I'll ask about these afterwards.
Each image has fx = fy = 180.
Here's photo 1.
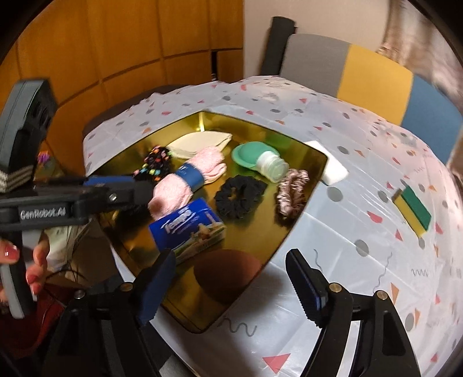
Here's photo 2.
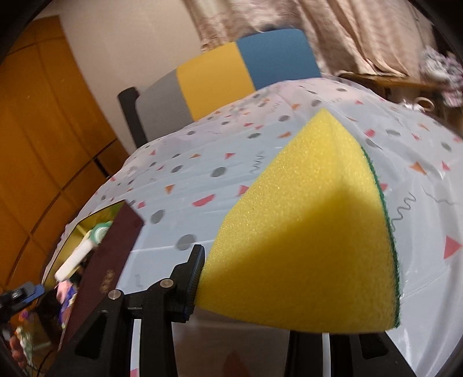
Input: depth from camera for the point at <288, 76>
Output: 700 mm
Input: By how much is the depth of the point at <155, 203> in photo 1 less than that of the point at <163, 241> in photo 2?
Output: 33 mm
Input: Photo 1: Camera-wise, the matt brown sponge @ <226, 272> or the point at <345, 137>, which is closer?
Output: the matt brown sponge @ <226, 272>
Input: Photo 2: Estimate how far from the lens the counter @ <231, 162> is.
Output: 333 mm
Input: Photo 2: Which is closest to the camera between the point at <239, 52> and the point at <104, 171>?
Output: the point at <239, 52>
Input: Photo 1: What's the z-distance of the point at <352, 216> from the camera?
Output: 230 mm
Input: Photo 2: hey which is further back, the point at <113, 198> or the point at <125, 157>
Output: the point at <125, 157>
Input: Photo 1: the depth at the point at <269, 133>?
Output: 281 mm
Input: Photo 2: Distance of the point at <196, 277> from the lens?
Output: 86 mm
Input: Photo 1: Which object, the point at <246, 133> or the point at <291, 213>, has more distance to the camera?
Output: the point at <246, 133>
